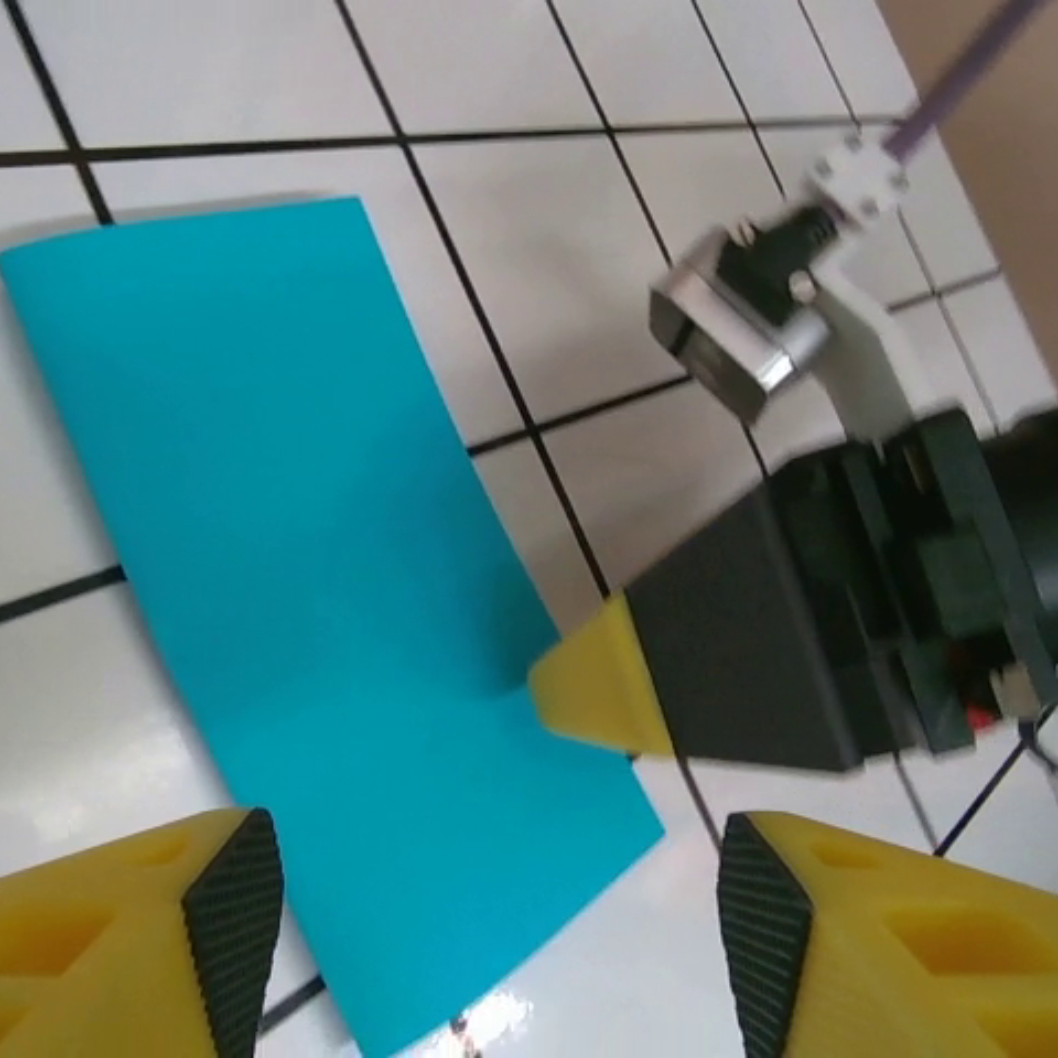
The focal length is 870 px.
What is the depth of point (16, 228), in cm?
19.8
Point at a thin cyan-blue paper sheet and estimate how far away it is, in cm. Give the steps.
Pixel: (342, 607)
Edges: (159, 220), (517, 963)
Apparent span = √((517 - 159)² + (963 - 220)²) = 825 px
True span ≈ 20.3 cm
Distance = focal length × true span / apparent span = 870 × 20.3 / 825 = 21.4 cm
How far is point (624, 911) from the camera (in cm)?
24.0
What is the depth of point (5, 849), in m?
0.165
